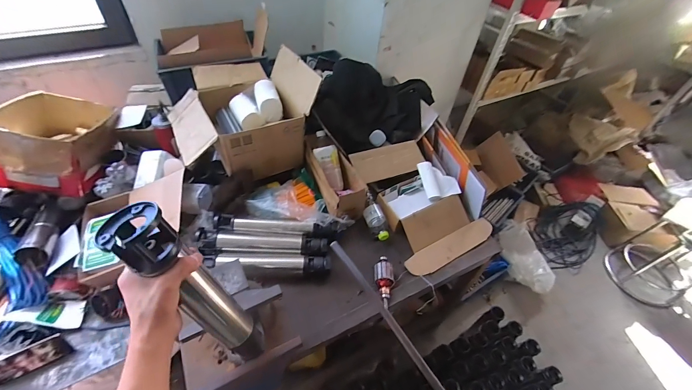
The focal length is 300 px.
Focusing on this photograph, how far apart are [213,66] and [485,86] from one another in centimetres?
156.5

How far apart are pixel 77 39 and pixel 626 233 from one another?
124.26 inches

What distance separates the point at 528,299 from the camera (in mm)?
1687

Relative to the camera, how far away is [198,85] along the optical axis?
1044mm

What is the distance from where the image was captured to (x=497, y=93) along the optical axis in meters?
1.933

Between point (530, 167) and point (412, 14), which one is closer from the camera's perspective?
point (412, 14)

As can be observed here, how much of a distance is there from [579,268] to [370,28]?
189.7 centimetres

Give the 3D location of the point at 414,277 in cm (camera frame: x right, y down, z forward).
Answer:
(20.5, 24.7, 90.1)

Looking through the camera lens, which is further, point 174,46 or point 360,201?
point 174,46

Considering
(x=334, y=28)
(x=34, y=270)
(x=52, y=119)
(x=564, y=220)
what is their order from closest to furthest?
1. (x=34, y=270)
2. (x=52, y=119)
3. (x=334, y=28)
4. (x=564, y=220)

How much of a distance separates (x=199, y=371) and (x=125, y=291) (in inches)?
17.38

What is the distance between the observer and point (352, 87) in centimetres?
114.1

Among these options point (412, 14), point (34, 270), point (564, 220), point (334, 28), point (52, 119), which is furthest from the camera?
point (564, 220)

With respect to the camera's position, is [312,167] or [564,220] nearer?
[312,167]

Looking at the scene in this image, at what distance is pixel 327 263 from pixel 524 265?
53.94 inches

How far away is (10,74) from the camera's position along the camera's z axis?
118.5cm

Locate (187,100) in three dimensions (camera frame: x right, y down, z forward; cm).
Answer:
(-52.0, -31.1, 99.5)

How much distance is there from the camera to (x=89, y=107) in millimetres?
1186

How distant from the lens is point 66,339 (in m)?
0.796

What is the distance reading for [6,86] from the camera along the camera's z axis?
1.193 meters

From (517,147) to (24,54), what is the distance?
2.822 m

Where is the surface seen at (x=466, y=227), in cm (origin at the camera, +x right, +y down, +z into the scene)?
(39.9, 10.6, 100.3)

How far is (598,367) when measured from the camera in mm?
1499
